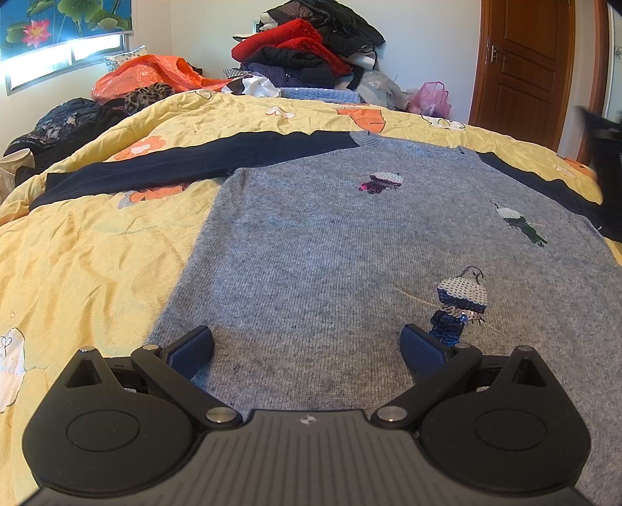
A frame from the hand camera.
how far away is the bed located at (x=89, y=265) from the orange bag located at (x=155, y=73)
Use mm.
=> My estimate is 801 millimetres.
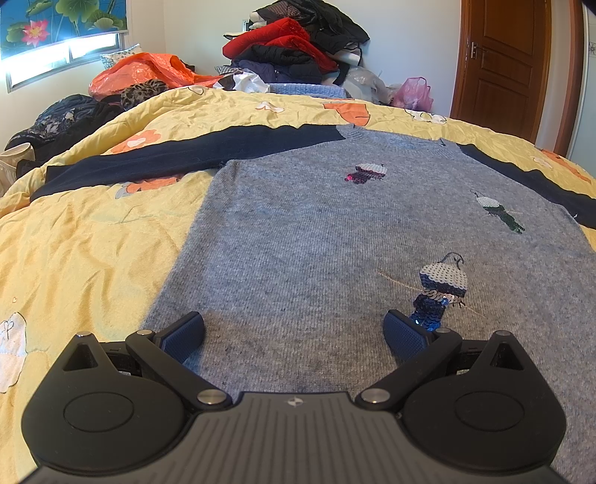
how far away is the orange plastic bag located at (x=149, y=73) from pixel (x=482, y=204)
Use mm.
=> My estimate is 923 millimetres.
